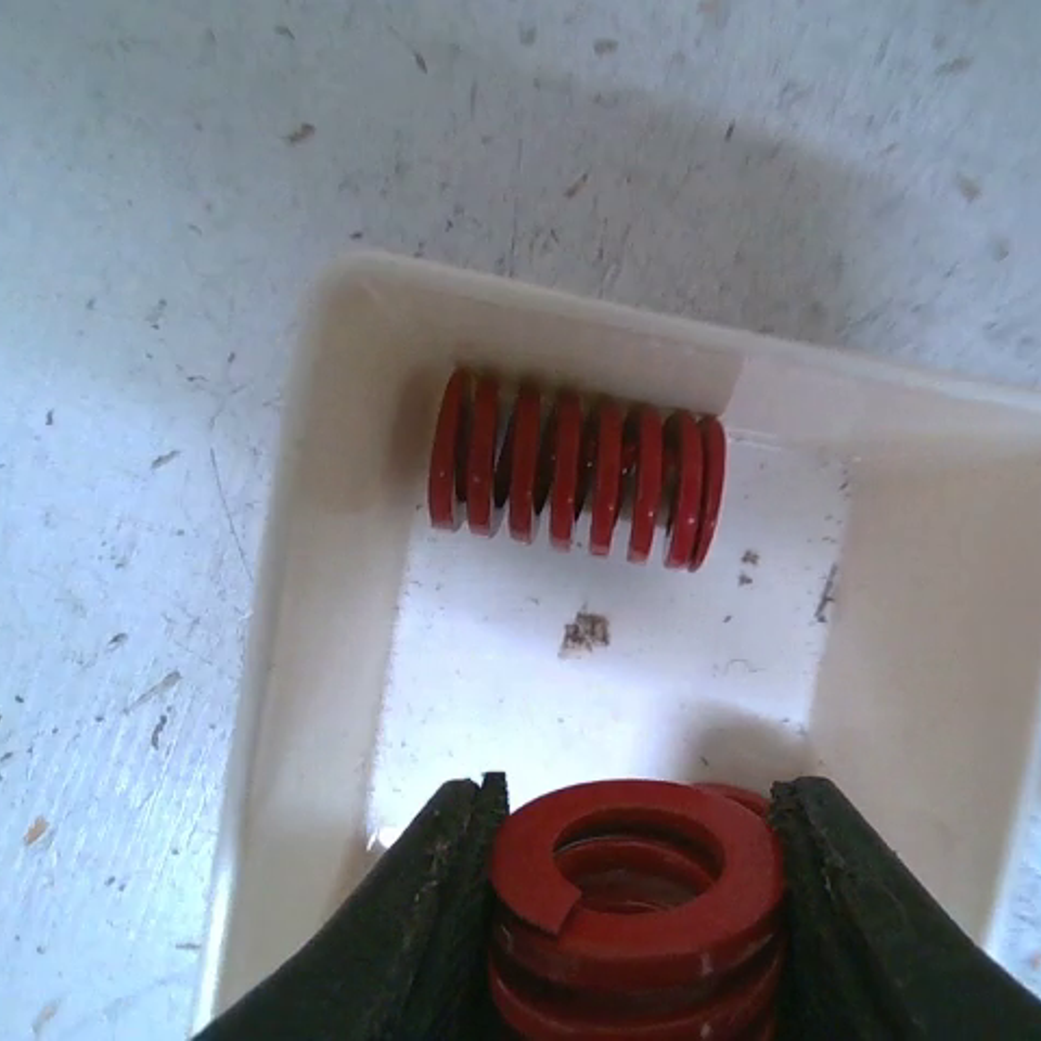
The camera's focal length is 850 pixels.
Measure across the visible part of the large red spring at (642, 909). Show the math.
Physical span ≈ 2.6 cm
Endpoints: (495, 909), (781, 909)
Span in pixels = 781 - 495 = 286 px
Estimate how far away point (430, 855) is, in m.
0.070
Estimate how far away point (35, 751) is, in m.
0.172
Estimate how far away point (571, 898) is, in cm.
7.7
